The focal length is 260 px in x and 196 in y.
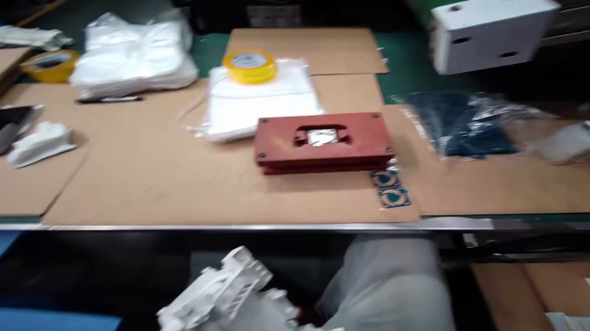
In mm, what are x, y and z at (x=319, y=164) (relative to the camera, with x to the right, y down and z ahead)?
(39, -3, 388)

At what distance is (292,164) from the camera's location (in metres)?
0.391

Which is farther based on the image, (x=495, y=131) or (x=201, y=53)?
(x=201, y=53)

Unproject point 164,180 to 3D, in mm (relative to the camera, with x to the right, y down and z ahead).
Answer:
(-209, 30, 439)

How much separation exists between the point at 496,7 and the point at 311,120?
0.287 m

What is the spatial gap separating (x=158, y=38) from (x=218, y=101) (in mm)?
263

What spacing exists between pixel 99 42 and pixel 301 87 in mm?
512

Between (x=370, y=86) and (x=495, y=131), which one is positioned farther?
(x=370, y=86)

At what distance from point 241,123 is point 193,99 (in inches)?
5.72

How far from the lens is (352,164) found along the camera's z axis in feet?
1.257

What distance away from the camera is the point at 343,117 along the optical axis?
41.0 centimetres

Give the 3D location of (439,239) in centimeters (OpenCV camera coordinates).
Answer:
(54.1, 36.5, 95.3)

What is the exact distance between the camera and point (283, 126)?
408 millimetres

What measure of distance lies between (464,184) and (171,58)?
64.4 cm

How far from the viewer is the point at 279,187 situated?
1.351ft

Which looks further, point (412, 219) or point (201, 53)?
point (201, 53)

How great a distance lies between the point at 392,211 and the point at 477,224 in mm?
120

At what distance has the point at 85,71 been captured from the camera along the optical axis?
1.782 ft

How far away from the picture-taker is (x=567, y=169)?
38.4cm

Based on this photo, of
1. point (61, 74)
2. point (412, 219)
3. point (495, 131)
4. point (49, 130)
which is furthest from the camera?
point (61, 74)

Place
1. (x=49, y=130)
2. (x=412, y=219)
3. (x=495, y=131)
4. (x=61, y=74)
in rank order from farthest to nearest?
(x=61, y=74) > (x=49, y=130) > (x=495, y=131) > (x=412, y=219)

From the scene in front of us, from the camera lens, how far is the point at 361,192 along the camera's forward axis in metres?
0.398

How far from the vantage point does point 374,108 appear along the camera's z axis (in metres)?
0.498
